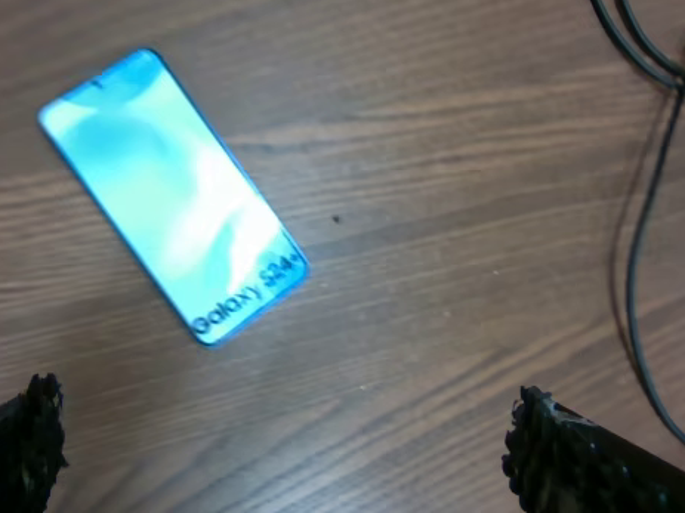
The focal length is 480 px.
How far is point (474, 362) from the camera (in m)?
0.298
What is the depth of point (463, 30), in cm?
31.0
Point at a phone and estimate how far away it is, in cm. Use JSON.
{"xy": [148, 157], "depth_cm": 26.2}
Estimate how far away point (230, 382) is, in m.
0.271
